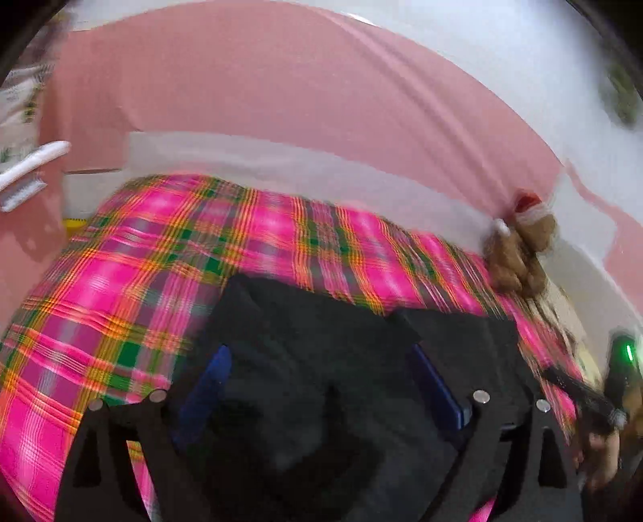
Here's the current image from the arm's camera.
farther target (pixel [375, 239], pixel [169, 286]): pixel [375, 239]
pixel [514, 268] depth (centimetres): 68.6
range to pixel [358, 118] (centimetres): 59.6
